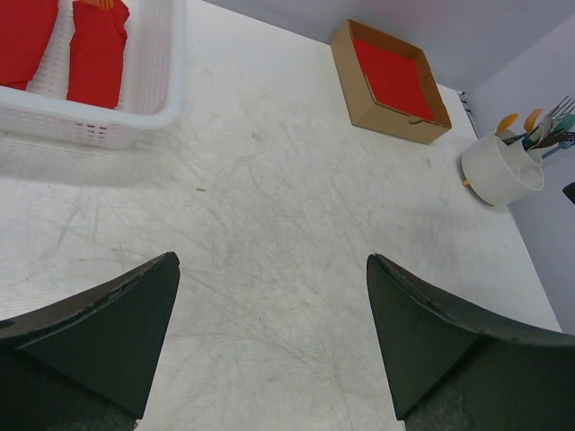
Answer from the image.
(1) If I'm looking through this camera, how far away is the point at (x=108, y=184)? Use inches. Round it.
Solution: 15
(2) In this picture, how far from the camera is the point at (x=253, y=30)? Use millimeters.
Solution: 603
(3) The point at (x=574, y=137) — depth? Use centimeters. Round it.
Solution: 69
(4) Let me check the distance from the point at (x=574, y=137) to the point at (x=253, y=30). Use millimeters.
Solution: 655
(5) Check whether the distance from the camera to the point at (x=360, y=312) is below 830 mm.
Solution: Yep
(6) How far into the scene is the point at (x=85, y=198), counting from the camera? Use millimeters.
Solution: 361
